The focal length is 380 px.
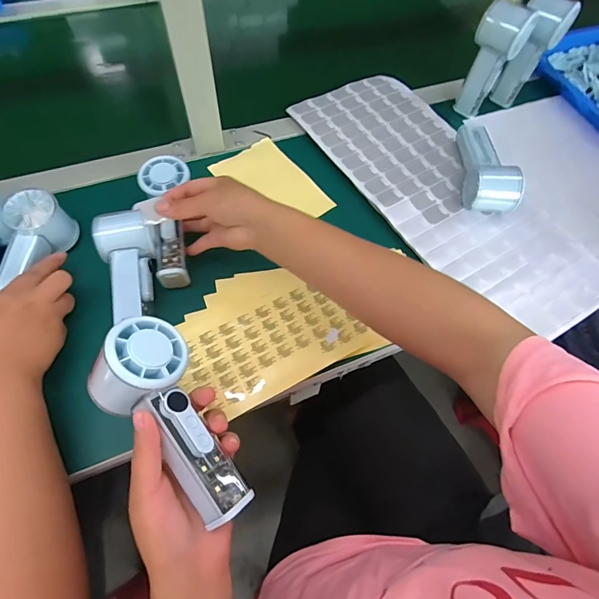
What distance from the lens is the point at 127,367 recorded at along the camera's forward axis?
0.864ft

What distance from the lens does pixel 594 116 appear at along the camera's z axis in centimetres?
61.5

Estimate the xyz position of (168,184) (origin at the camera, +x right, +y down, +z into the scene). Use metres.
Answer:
(-0.152, -0.135, 0.447)

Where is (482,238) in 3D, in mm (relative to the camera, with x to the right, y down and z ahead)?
(235, -78, 487)

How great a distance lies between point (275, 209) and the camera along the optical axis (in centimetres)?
35.2

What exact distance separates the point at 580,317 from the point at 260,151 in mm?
469

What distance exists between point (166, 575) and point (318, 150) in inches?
20.35

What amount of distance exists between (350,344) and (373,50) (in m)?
0.997

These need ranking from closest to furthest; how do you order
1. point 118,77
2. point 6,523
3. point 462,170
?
point 6,523 → point 462,170 → point 118,77

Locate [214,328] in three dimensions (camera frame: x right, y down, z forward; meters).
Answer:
(-0.091, 0.031, 0.410)

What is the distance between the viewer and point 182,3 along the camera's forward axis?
38.6 centimetres

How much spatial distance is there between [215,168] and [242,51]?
32.44 inches

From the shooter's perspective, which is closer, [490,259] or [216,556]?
[216,556]

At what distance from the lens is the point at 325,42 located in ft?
3.600

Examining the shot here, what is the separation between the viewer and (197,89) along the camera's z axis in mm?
463

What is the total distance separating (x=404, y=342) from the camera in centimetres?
34.0

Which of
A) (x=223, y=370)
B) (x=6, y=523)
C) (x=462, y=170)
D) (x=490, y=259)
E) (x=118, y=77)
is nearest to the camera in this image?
(x=6, y=523)

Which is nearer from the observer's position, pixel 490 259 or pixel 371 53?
pixel 490 259

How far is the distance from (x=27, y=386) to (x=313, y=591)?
34.9cm

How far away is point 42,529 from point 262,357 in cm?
22.0

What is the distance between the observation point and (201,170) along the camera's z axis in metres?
0.539

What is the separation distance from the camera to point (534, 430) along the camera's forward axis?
242 mm

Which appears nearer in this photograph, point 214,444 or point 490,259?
point 214,444
